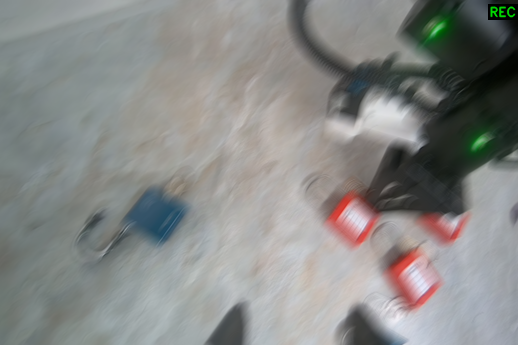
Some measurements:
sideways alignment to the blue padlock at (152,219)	14 cm to the left
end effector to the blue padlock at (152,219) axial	14 cm
